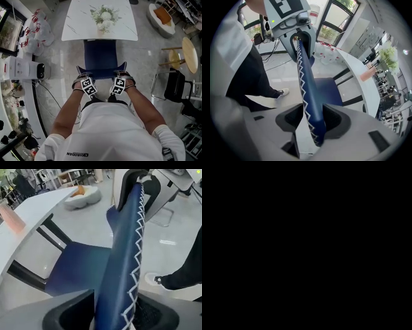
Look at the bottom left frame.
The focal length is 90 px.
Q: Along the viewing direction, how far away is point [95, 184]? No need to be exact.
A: 2464 mm.
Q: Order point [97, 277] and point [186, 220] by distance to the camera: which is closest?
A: Point [97, 277].
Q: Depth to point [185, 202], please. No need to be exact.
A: 1249 mm.
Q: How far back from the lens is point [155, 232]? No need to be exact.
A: 1035 mm.
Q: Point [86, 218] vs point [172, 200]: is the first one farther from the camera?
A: Yes.
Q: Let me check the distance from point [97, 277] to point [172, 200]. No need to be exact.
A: 1072 mm.
